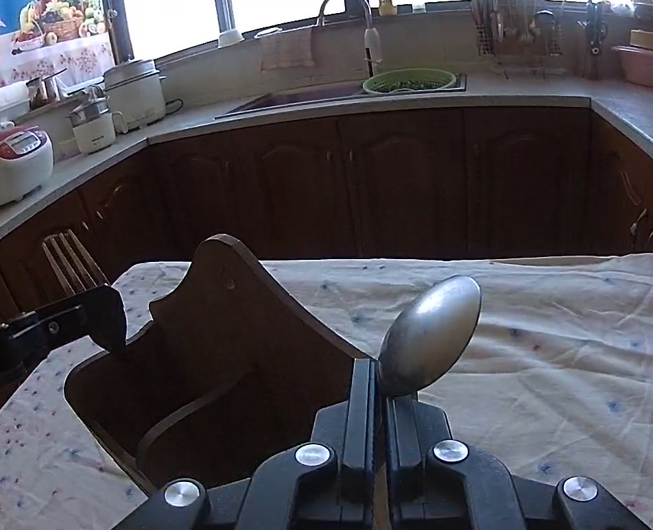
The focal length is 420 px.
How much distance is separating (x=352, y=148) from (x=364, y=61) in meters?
0.564

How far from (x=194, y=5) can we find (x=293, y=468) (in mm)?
2250

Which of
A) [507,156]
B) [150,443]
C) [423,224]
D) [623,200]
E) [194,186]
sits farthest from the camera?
[194,186]

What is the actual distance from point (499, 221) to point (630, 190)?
0.483 meters

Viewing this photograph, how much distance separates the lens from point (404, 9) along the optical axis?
143.8 cm

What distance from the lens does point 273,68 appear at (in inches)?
64.02

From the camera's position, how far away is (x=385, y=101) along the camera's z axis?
1.073 metres

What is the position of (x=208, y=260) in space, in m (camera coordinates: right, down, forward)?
(-0.043, -0.002, 0.150)

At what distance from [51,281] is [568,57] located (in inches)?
69.45

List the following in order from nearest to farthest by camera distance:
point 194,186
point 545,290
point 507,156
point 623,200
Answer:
point 545,290, point 623,200, point 507,156, point 194,186

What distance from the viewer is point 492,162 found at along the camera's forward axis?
1068mm

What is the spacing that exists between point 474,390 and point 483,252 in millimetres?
1015

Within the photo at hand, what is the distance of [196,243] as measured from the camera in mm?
1545

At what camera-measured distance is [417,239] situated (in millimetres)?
1268

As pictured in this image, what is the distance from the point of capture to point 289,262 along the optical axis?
48.6 cm

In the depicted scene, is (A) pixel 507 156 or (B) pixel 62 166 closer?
(A) pixel 507 156

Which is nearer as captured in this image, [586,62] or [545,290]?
[545,290]

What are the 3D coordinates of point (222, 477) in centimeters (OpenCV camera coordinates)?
(-4.2, 8.2, 14.7)

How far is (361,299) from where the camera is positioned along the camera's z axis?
0.400 m

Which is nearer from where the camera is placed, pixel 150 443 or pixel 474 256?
pixel 150 443

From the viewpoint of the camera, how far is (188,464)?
0.455ft

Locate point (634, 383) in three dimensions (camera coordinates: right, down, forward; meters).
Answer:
(0.224, 0.089, 0.242)

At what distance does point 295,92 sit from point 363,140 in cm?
55.0
